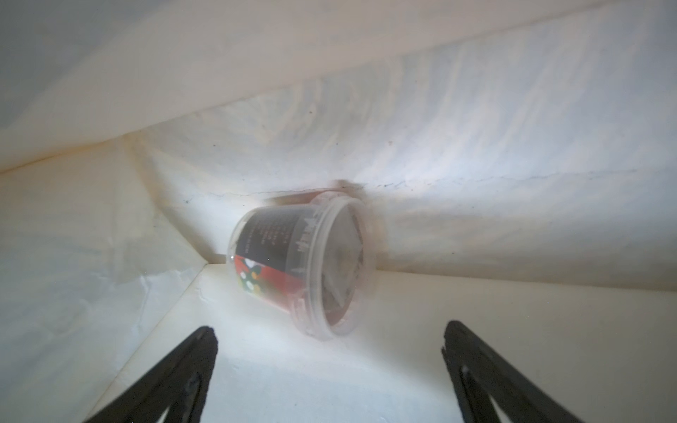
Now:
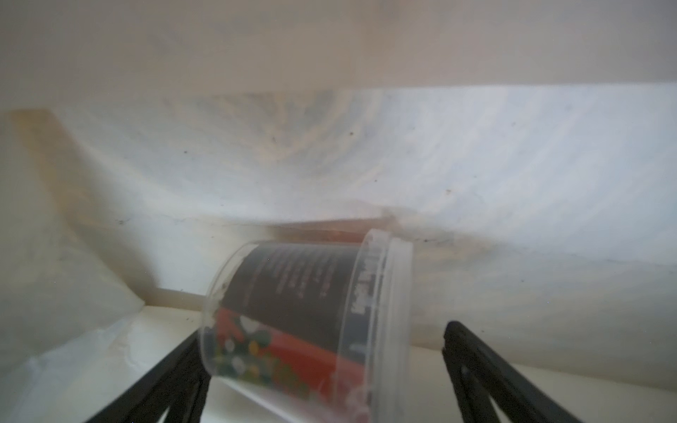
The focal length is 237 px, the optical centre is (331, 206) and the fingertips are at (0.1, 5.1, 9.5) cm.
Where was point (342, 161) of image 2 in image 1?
[310, 134]
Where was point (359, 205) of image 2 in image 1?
[331, 165]
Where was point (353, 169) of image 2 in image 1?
[319, 138]
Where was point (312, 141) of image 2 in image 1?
[287, 123]
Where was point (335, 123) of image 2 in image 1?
[298, 107]
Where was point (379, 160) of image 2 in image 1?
[334, 128]
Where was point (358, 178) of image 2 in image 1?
[324, 144]
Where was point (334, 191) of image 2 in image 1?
[311, 157]
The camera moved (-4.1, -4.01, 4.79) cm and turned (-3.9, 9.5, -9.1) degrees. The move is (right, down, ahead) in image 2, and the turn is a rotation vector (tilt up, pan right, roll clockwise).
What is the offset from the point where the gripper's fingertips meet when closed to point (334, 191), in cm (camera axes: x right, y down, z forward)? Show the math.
In image 1: (311, 157)
Lens distortion: small
Without the rotation = (311, 157) rotated by (3.9, -9.5, 9.1) degrees = (280, 133)
Disparity in y = 133 - 191 = -58 px
Pixels from centre = 133 - 206 = -73 px
Depth = (focal length * move down - pixels from centre * move ahead) / disparity = (237 * (-4.01) - (-73) * 4.79) / (-58) = (-950.37 - (-349.67)) / (-58) = -600.7 / (-58) = 10.4 cm
Right of the camera = (x - centre x) * depth / focal length = (334 - 331) * 10.4 / 237 = 0.1 cm
Down from the camera = (y - centre y) * depth / focal length = (191 - 206) * 10.4 / 237 = -0.7 cm
From the fingertips = (right, down, depth) - fingertips = (0.1, -0.7, 10.4) - (0.1, 5.1, 9.5) = (0.0, -5.8, 0.9) cm
Would the fingertips close on that exact spot? no
